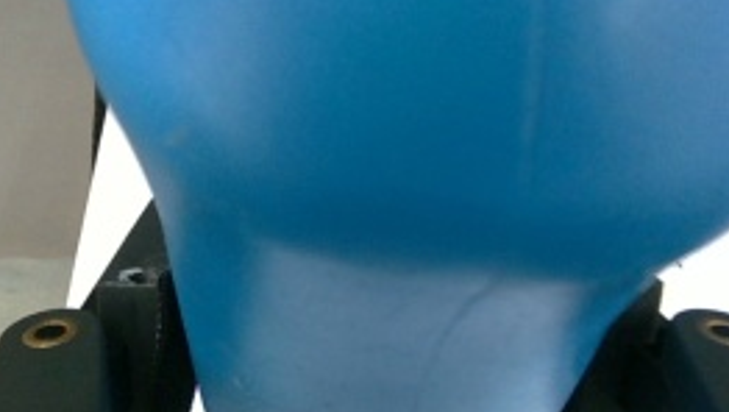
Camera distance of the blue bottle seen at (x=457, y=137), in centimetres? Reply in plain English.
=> The distance between the lens and the blue bottle seen at (x=457, y=137) is 4.1 centimetres.
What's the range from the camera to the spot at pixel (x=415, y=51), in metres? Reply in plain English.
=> The depth of the spot at pixel (x=415, y=51) is 0.039 metres.
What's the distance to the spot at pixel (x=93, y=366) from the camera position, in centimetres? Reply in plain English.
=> The estimated depth of the spot at pixel (x=93, y=366) from the camera is 6.1 centimetres.
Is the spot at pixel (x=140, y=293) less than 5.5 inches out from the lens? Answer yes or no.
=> yes
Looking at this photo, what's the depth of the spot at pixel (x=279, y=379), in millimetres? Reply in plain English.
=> The z-distance from the camera to the spot at pixel (x=279, y=379) is 63 millimetres.
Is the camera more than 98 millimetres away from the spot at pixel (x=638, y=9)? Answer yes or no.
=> no
